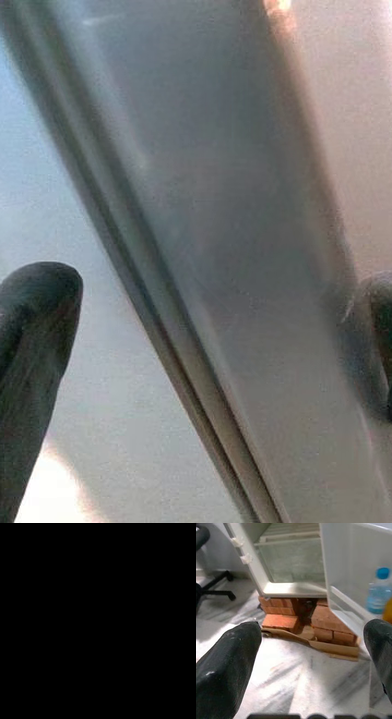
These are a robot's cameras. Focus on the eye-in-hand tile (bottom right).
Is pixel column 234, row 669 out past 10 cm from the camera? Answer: no
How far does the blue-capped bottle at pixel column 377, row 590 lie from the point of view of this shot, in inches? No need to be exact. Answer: around 17 in
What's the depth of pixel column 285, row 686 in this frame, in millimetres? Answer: around 812 mm
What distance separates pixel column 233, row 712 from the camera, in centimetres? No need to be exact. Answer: around 7 cm
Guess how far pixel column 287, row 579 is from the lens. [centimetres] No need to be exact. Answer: around 91 cm
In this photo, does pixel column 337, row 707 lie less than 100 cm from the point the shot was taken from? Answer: yes
